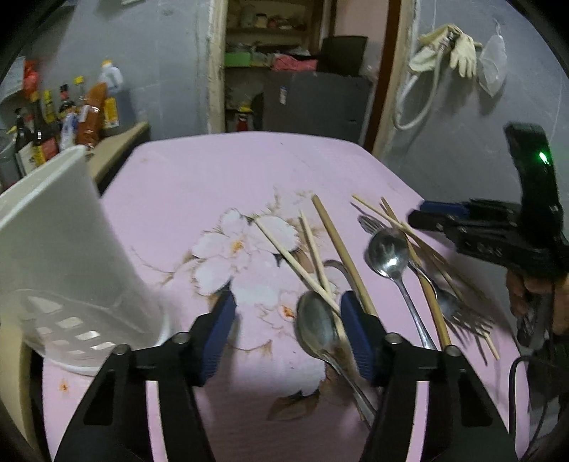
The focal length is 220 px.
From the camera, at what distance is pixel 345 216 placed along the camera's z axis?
238mm

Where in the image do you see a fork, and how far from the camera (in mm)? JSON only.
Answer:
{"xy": [462, 313], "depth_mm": 148}

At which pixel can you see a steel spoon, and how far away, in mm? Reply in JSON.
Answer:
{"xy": [317, 327], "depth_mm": 134}

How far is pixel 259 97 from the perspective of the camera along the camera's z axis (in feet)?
4.50

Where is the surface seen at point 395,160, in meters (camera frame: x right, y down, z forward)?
(0.526, -0.381, 0.901)

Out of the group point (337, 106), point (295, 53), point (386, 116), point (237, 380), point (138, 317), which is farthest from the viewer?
point (295, 53)

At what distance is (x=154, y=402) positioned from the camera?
0.299 ft

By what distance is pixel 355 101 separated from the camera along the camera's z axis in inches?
40.64

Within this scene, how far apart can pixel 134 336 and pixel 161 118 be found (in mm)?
719

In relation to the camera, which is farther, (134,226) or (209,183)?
(209,183)

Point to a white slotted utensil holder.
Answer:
(64, 249)

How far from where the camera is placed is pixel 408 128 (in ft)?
2.33

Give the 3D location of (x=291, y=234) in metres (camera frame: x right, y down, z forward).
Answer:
(0.005, -0.005, 0.208)

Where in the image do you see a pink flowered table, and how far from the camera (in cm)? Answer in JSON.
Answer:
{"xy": [199, 178], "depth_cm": 26.5}

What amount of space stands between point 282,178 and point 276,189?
0.03 m

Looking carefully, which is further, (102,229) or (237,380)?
(237,380)

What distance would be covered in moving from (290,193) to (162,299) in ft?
0.59

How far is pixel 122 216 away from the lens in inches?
8.14

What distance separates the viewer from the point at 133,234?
0.19 metres

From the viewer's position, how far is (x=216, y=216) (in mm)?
216

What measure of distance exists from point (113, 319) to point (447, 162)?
98.2cm
